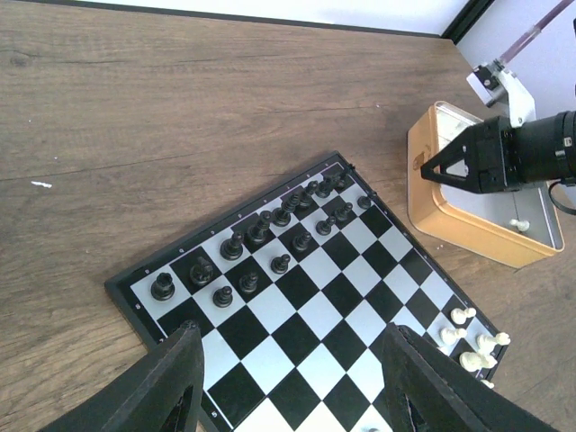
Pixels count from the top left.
Along the approach vector, what's the offset from the TCP to the board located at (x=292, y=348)? In m, please. Roughly is fine. Use a full sentence.
The remaining forward travel before the fingers are even with the board is 0.14 meters.
The white pawn located at (x=459, y=315) is on the left or the right of the end effector? Use a full sentence.
The lateral correction needed for the white pawn located at (x=459, y=315) is to the right.
Looking at this wrist-camera photo, should the end effector go up or down to be pointed right at the board? Use a full sentence.
To line up on the board, the camera view shows the gripper should go down.
What is the projected distance from the fingertips to the white pawn located at (x=459, y=315) along the approach direction? In m, please. Roughly is fine. Use a full sentence.
Counting only the direction the gripper points, the white pawn located at (x=459, y=315) is ahead of the jaw tips by 0.21 meters.
